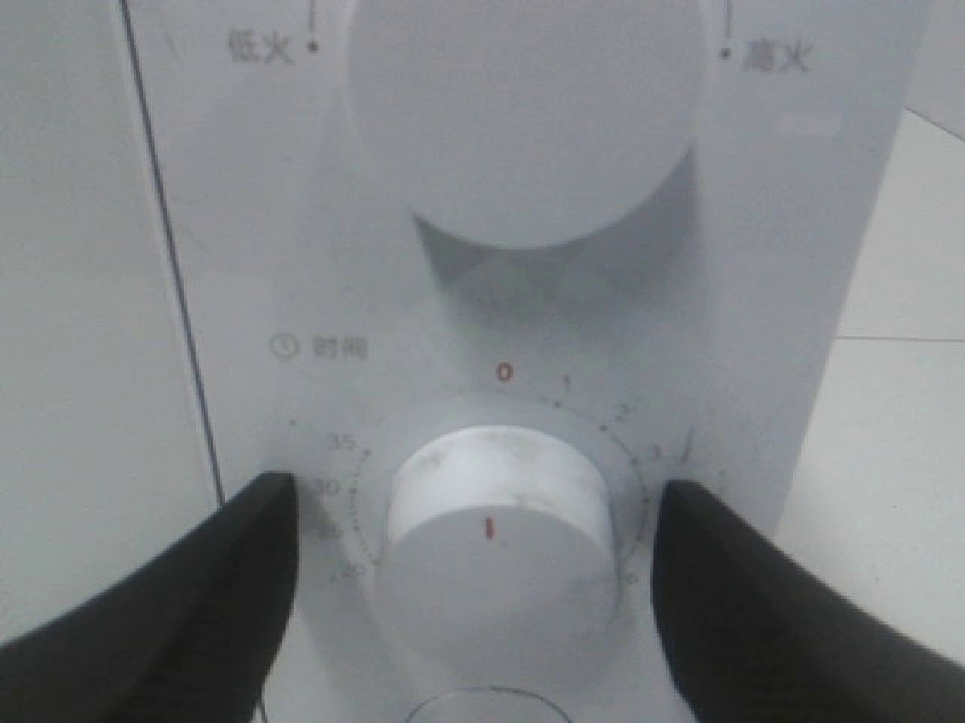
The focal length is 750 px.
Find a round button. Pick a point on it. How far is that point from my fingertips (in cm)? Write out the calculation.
Where the fingertips would meet: at (484, 527), depth: about 12.0 cm
Round button: at (520, 121), depth: about 7.8 cm
Ahead = object depth - fingertip depth = 7.8 - 12.0 = -4.2 cm
Right of the fingertips: about 0.4 cm
Down from the fingertips: about -5.3 cm
Distance = sqrt(ahead^2 + right^2 + down^2) = sqrt((-4.2)^2 + 0.4^2 + (-5.3)^2) = 6.8 cm
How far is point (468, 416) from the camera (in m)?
0.11
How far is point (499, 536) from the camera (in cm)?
10.5
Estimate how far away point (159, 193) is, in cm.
9.7
